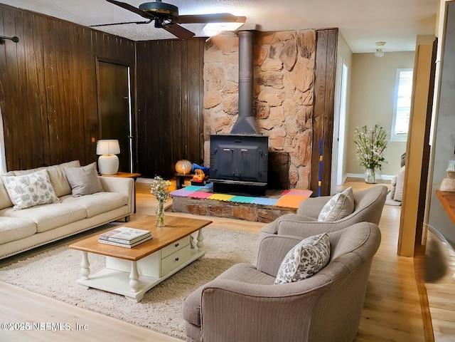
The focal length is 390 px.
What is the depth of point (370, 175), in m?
7.707
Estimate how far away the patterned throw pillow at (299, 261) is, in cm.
187.7
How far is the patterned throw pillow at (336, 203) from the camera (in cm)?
293.6
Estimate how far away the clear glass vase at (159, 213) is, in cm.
344.3
